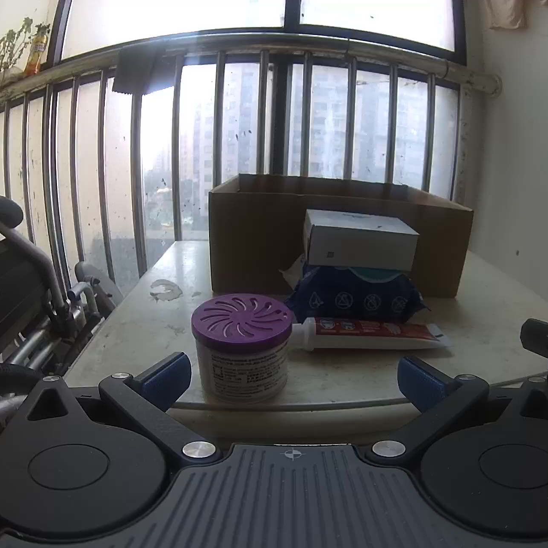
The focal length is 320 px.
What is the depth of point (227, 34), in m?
0.625
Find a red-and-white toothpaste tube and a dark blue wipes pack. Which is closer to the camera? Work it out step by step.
Red-and-white toothpaste tube: at (373, 334), depth ≈ 24.2 cm
Dark blue wipes pack: at (356, 299), depth ≈ 26.8 cm
Compare the depths: 24.2 < 26.8
Answer: red-and-white toothpaste tube
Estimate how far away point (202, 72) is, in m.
0.703
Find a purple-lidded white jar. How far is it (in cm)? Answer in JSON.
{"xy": [243, 348], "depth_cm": 17.5}
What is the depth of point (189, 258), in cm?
43.0
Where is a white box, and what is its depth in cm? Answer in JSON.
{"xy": [359, 241], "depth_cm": 25.5}
